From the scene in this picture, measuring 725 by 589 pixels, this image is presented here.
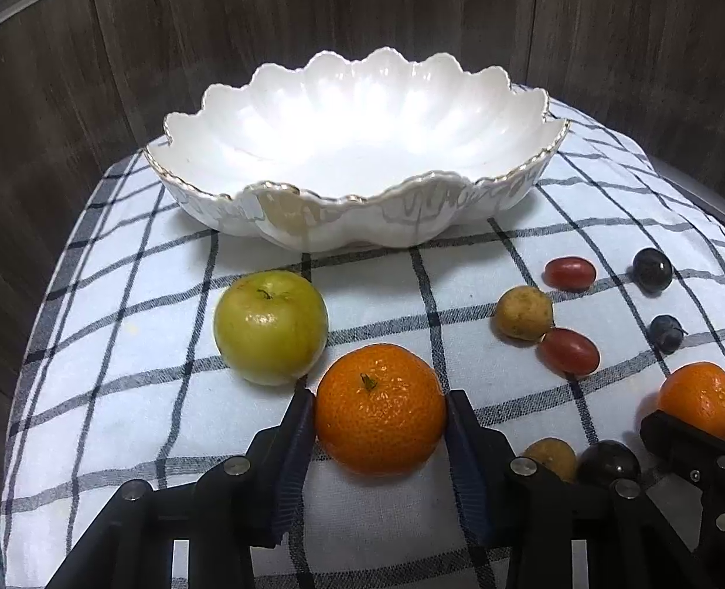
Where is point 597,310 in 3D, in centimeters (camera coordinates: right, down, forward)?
(12.8, 0.8, 16.6)

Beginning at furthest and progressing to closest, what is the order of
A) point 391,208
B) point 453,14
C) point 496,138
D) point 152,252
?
point 453,14, point 496,138, point 152,252, point 391,208

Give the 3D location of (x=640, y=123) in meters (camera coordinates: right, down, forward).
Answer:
(0.408, -0.262, 0.371)

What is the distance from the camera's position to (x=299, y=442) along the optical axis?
0.089 meters

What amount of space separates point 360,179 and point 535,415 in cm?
19.2

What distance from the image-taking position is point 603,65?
13.87 inches

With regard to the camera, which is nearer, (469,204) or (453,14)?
(469,204)

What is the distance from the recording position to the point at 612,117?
1.308 ft

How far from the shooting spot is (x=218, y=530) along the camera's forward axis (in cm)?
5.4

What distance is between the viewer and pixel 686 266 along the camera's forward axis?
0.178 meters

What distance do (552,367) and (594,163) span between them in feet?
0.756

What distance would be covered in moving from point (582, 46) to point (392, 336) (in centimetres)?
51.9

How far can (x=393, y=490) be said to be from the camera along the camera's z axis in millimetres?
120

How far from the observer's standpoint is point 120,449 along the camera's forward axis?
0.131m

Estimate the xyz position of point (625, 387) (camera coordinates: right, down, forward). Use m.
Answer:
(0.125, 0.043, 0.134)

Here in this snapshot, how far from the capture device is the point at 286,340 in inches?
5.13

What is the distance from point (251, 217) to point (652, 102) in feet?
1.828

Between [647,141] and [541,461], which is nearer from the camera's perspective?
[541,461]

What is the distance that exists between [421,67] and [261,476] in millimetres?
359

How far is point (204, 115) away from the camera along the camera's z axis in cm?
25.4

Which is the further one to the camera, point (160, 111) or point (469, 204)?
point (160, 111)

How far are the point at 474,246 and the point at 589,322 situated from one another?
0.265ft

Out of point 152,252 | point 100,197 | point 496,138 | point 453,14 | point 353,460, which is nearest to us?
point 353,460
